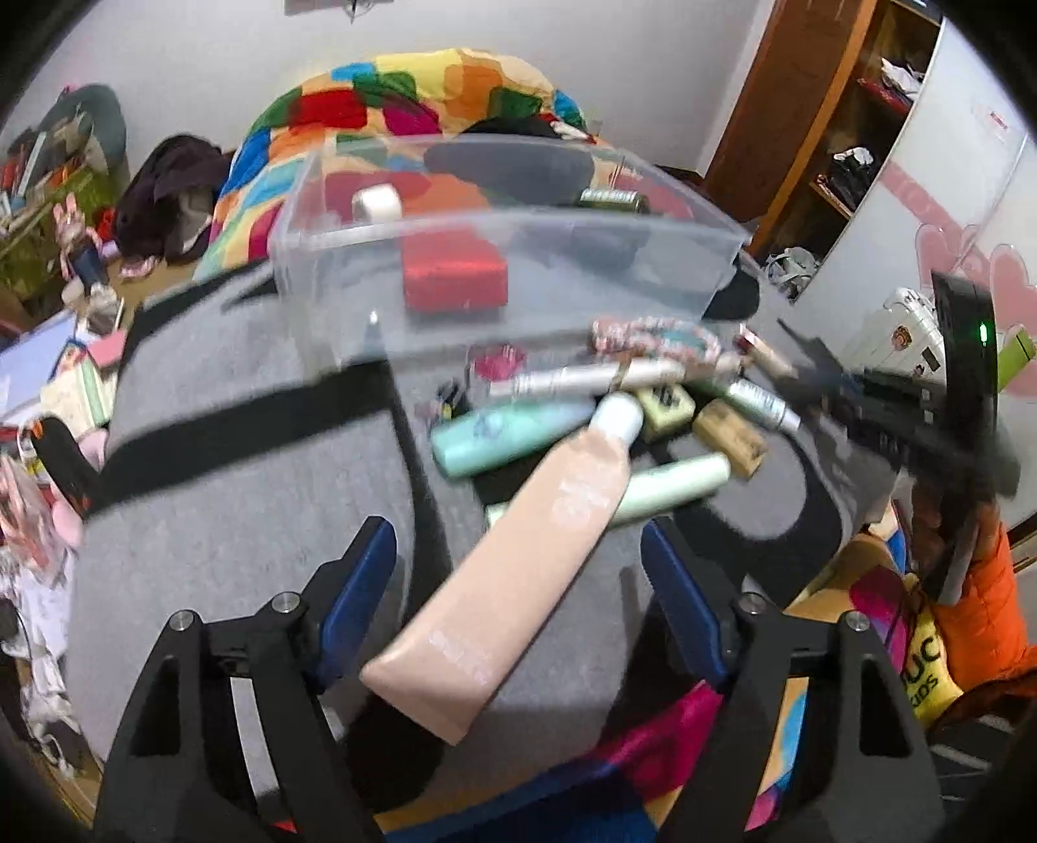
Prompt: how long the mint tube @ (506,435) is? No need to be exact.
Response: About 7 centimeters.

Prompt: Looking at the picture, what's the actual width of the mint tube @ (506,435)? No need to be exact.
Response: About 2 centimeters.

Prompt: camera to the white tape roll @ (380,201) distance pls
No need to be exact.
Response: About 23 centimeters.

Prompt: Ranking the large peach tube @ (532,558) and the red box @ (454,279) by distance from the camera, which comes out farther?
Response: The red box.

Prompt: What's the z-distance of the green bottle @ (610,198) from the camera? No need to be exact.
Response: About 25 centimeters.

